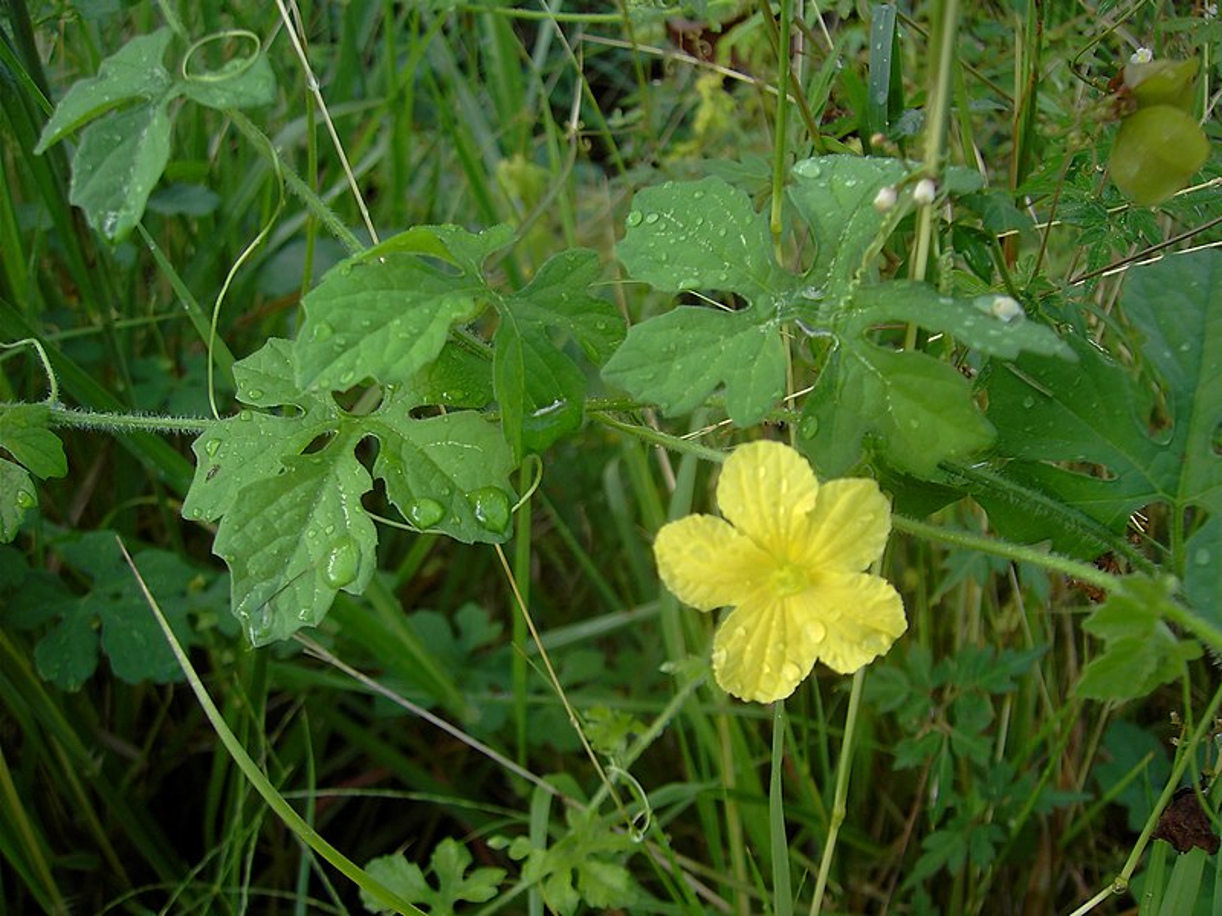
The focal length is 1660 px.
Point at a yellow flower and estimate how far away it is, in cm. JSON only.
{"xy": [785, 573], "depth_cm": 24.8}
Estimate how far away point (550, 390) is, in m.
0.268
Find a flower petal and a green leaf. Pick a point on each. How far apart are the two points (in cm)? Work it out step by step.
Flower petal: at (769, 495), depth ≈ 24.3 cm
Green leaf: at (327, 486), depth ≈ 27.2 cm
Gap in the image plane ≈ 7.0 cm
Depth gap = 27.2 − 24.3 = 2.9 cm
Straight-line distance = √(gap in the image plane² + depth gap²) = √(7.0² + 2.9²) = 7.6 cm
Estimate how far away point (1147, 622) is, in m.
0.227
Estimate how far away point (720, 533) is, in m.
0.244
